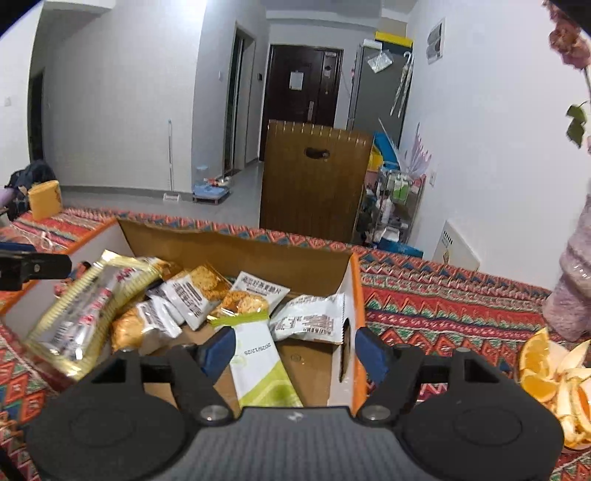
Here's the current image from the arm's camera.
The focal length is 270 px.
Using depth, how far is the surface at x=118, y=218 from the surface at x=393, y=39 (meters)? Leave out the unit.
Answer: 3.092
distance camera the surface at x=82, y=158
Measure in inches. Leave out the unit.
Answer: 98.3
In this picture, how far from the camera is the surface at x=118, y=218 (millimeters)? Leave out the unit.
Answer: 324
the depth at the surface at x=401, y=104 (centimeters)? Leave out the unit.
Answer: 224.8
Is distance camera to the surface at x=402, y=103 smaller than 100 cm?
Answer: nope
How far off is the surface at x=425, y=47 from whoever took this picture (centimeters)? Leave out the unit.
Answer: 155.1
